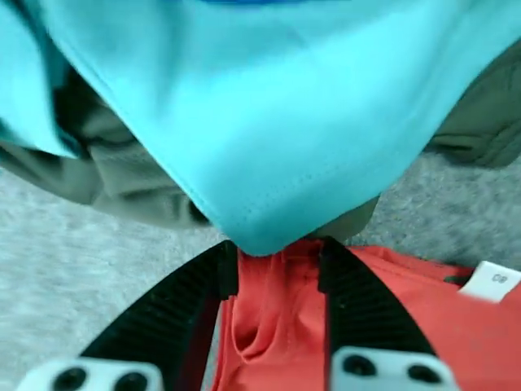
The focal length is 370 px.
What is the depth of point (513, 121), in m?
0.109
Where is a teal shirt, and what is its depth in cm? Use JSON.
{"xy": [269, 106], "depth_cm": 8.3}
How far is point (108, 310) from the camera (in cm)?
16.7
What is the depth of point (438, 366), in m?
0.073
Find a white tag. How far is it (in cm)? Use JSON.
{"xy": [492, 281], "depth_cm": 12.9}
